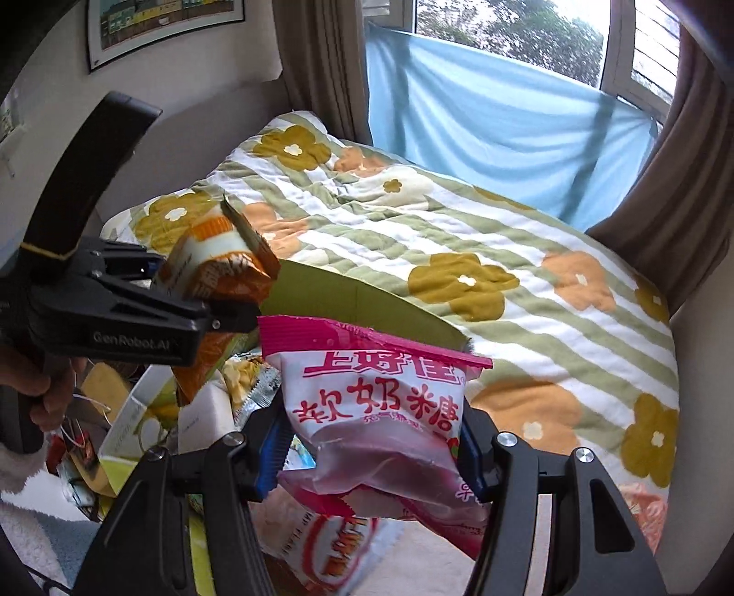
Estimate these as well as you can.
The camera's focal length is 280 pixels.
Of point column 216, row 248 and the pink candy bag at column 372, row 413, the more remote from the camera is point column 216, row 248.
Point column 266, row 482 appears at a camera distance of 6.7 centimetres.
Between point column 209, row 174 and point column 255, row 423, the one more in the foreground is point column 255, row 423.
From the lens, point column 422, row 549 is about 21.7 centimetres away.
In camera coordinates, point column 169, row 191 has a depth of 84.8 centimetres.
The distance between the lens and point column 465, row 247 is 78.0 centimetres.
Straight-line distance, point column 169, row 191 to the pink candy bag at column 372, row 413: 121.4 centimetres.
